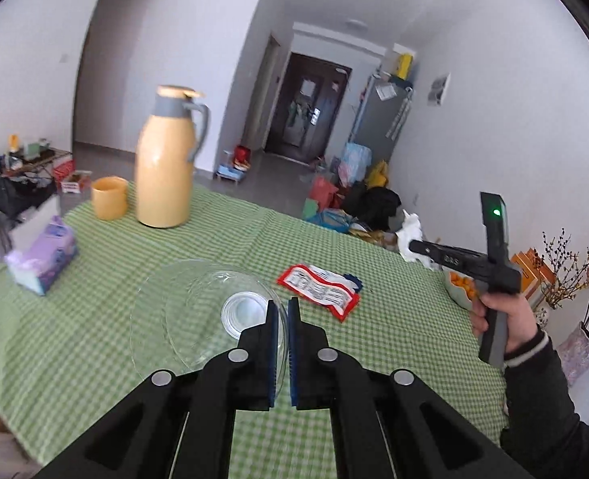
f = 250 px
3D distance between the surface at (x=256, y=92) and the surface at (x=210, y=105) (m): 1.3
farther from lens, the surface at (x=210, y=105) or the surface at (x=256, y=92): surface at (x=256, y=92)
true distance the surface at (x=90, y=169) to the surface at (x=483, y=278) (m): 3.4
